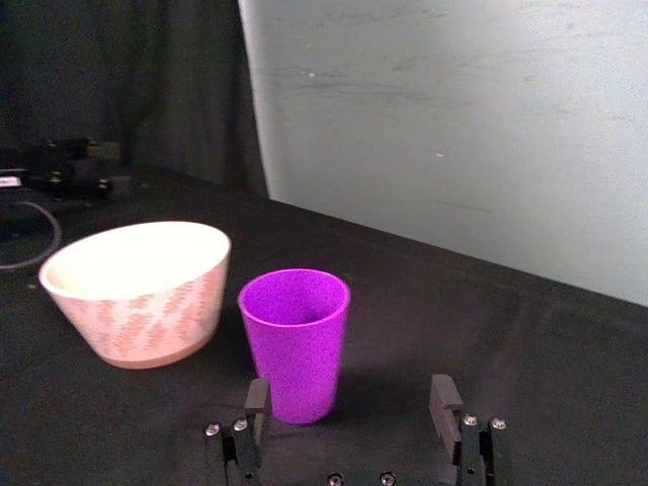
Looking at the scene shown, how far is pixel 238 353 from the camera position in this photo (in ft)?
1.03

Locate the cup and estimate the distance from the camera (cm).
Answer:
(295,343), 21.7 cm

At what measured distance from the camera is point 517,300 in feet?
1.24

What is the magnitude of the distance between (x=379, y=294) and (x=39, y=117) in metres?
0.77

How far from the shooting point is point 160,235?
36.3 centimetres

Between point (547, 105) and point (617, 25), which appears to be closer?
point (617, 25)

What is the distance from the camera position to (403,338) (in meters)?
0.34

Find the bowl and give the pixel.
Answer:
[137,289]

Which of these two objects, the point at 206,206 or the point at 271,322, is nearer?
the point at 271,322

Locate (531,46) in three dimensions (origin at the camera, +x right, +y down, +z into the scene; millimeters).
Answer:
(316, -301, 600)

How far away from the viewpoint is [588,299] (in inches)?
14.76

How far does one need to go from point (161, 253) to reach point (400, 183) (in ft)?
1.89

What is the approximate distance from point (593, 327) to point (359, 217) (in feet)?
2.06

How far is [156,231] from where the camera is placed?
36.3cm

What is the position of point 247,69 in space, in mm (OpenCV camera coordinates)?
(-170, -393, 892)

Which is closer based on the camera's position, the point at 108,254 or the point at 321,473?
the point at 321,473

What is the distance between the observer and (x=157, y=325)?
0.870ft

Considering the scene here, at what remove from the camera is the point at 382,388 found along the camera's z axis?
0.29 metres

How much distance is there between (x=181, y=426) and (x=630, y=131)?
0.67 meters
